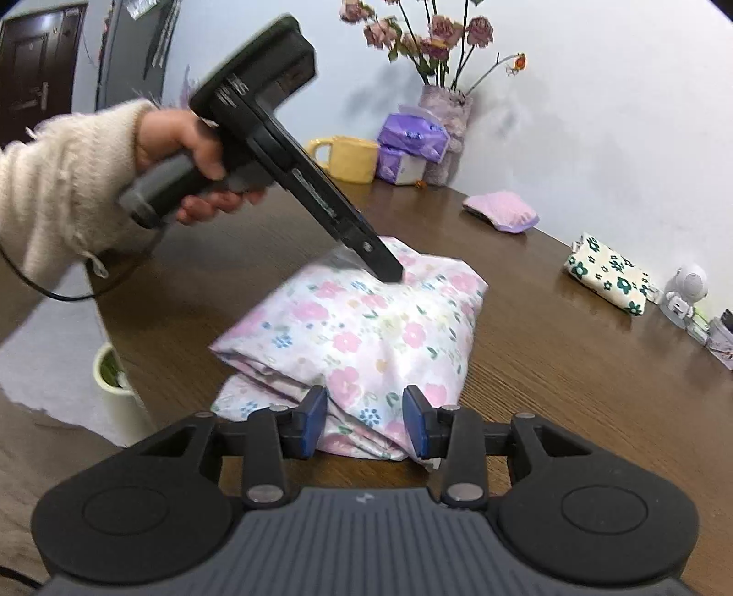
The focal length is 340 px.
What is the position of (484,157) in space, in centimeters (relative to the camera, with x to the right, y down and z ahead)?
(29.8, -38.1, 76.3)

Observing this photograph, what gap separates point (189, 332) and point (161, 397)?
5.9 centimetres

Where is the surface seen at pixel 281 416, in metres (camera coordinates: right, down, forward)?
(-0.025, 0.032, 0.097)

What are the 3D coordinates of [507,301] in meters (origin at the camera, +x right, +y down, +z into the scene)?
(0.154, -0.009, 0.352)

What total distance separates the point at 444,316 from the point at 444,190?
652 mm

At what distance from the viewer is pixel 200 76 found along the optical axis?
1505 mm

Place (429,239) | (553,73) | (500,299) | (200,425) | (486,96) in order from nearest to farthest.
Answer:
1. (200,425)
2. (500,299)
3. (429,239)
4. (553,73)
5. (486,96)

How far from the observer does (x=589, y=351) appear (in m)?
0.31

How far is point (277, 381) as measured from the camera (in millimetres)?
163

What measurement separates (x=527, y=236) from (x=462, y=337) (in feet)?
1.68

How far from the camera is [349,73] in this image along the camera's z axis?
93.1 centimetres

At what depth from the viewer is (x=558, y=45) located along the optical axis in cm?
52.3

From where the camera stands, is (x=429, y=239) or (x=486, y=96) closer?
(x=429, y=239)

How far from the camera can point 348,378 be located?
0.502 ft

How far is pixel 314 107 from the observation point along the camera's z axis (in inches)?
42.11

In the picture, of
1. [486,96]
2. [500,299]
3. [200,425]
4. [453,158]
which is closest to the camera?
[200,425]

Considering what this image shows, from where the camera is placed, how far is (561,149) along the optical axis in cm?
63.0

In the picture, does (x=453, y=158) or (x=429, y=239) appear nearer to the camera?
(x=429, y=239)

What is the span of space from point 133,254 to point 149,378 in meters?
0.17

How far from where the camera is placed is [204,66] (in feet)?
4.79

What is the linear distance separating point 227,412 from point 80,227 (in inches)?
7.95

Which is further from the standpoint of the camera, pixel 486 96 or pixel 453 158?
pixel 453 158

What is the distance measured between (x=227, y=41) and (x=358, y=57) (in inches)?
39.15
